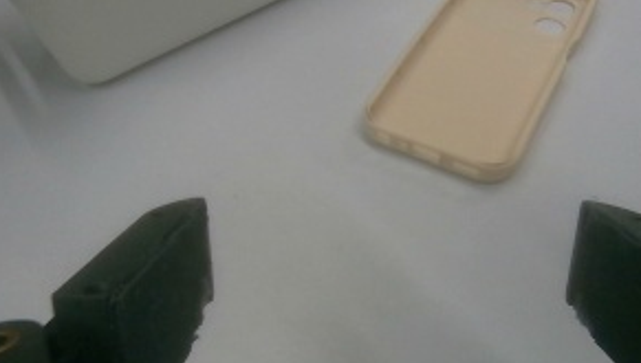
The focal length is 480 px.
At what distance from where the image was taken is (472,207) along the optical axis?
0.690 feet

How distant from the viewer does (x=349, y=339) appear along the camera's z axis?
0.599 feet

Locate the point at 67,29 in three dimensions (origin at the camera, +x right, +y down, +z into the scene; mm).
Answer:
(-133, -80, 259)

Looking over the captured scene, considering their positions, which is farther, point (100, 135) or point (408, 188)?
point (100, 135)

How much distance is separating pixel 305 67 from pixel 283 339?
0.526ft

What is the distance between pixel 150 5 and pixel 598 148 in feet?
0.81

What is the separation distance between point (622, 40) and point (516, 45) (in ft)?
0.19

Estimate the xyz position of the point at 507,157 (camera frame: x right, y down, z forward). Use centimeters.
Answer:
(8.9, -1.2, 22.4)

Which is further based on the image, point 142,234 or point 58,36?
point 58,36

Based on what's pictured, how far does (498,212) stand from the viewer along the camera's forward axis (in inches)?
8.17

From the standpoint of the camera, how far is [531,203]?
208mm

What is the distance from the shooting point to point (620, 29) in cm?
26.9

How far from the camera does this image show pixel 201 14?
11.54 inches

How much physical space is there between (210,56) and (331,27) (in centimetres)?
7.7

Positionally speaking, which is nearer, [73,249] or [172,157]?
[73,249]

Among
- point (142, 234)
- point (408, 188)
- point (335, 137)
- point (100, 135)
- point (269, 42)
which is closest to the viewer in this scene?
point (142, 234)

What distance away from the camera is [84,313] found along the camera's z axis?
0.06 metres

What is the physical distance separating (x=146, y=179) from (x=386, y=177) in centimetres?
11.9

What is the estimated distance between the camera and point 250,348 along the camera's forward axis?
0.608 feet

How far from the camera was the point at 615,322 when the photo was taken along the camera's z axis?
0.270 feet

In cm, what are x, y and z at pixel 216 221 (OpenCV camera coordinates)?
(-4.7, 1.8, 22.4)

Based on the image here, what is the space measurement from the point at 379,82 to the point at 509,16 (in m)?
0.10

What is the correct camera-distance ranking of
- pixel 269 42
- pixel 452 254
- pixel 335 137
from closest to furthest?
pixel 452 254 < pixel 335 137 < pixel 269 42
